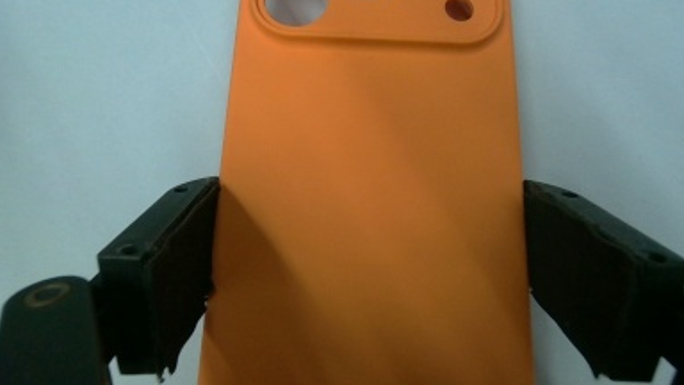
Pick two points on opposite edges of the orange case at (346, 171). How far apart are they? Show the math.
Actual size ≈ 6.6 cm
Endpoints: (221, 171), (521, 171)
Size in pixels = 521 - 221 = 300 px
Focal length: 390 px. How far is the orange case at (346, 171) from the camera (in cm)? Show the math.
Depth = focal length · actual size / size in pixels = 390 · 6.6 / 300 = 8.6 cm
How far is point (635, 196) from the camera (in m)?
0.106
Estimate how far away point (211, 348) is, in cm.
7.9
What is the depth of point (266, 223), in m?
0.083
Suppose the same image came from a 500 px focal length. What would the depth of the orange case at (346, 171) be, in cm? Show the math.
Depth = focal length · actual size / size in pixels = 500 · 6.6 / 300 = 11.0 cm
